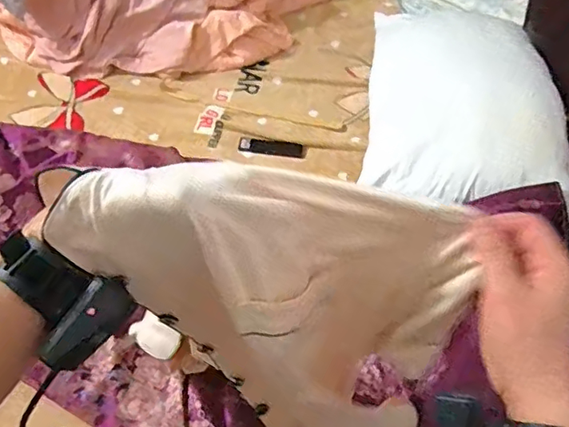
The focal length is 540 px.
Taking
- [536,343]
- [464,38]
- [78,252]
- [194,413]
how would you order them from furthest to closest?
[464,38] > [194,413] > [78,252] > [536,343]

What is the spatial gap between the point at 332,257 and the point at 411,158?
70.9 cm

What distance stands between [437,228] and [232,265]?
147mm

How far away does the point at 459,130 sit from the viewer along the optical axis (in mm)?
1072

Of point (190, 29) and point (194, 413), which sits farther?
point (190, 29)

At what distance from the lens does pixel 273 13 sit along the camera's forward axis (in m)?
1.463

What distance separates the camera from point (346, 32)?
4.808 feet

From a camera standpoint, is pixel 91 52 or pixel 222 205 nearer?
pixel 222 205

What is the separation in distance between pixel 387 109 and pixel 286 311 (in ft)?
2.929

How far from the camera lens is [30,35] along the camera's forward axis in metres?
1.331

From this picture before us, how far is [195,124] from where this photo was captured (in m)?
1.276

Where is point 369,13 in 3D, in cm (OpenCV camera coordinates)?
(23.0, -54.8, 151.3)

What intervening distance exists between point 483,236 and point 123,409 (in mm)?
685

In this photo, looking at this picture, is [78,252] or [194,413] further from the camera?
[194,413]

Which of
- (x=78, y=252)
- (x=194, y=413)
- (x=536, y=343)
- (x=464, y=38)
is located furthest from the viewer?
(x=464, y=38)

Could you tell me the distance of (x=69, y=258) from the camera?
0.365m

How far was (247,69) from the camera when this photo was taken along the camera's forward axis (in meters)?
1.390

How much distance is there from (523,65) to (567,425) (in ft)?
3.165

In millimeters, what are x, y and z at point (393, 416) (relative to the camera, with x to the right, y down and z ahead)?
(131, 247, 655)

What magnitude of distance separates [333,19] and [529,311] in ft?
4.312

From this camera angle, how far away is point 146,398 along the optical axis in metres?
0.864

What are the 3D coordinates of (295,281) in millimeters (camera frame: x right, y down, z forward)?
(7, 52, 403)

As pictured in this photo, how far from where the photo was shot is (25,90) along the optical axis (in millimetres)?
1292
